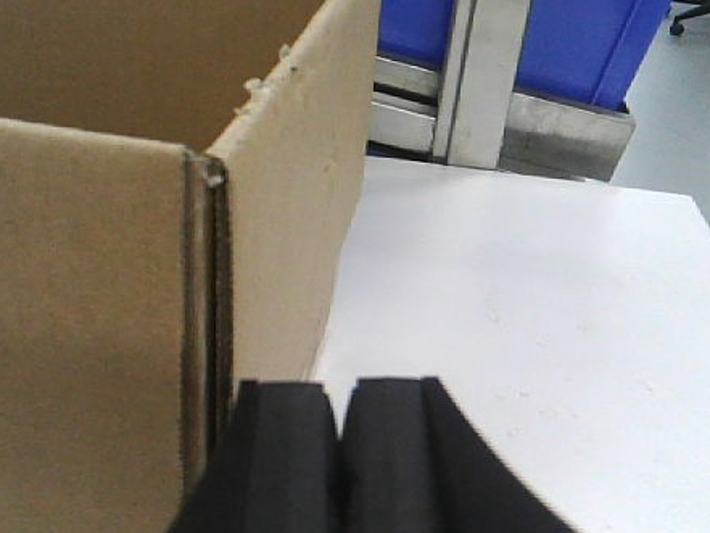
(1) For my depth test, please say which of point [433, 231] and point [208, 443] is the farther object. Tell me briefly.
Solution: Of point [433, 231] and point [208, 443], the one farther from the camera is point [433, 231].
(2) Depth ordering question: point [469, 271] in front of point [99, 421] relative to the camera? Reply YES or NO.
Solution: NO.
(3) How far apart, point to point, are point [469, 271] and point [208, 443]? Tell me briefly.
Solution: The vector from point [469, 271] to point [208, 443] has a length of 423 millimetres.
(4) the depth at point [311, 458]? Tell me briefly.
Solution: Seen from the camera, point [311, 458] lies at a depth of 91 millimetres.
(5) Depth estimate for point [55, 55], please. Tell me briefly.
Solution: In this image, the depth of point [55, 55] is roughly 436 millimetres.
(6) How far from the camera would you say point [89, 308] is? Tell me briefly.
Solution: Point [89, 308] sits 179 millimetres from the camera.
